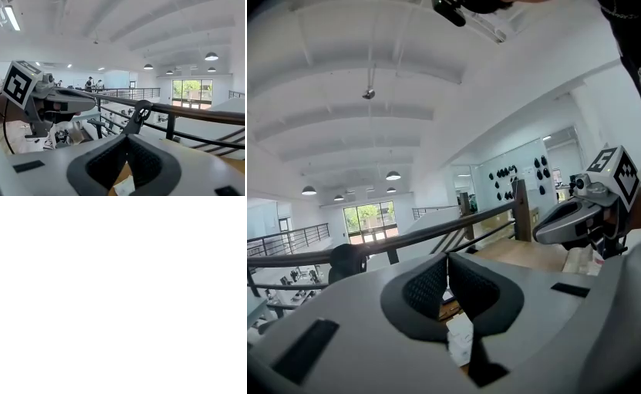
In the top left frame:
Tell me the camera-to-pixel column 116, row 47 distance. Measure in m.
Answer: About 5.00 m.
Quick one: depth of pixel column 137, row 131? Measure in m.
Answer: About 0.64 m.
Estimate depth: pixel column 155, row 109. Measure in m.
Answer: About 0.84 m.
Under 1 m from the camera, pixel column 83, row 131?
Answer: No.
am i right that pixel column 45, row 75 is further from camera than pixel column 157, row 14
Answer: No.
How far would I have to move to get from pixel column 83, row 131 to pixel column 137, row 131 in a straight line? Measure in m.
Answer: About 2.10 m.
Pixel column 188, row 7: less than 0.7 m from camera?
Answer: No.
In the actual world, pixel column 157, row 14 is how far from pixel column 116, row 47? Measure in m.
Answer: About 3.08 m.
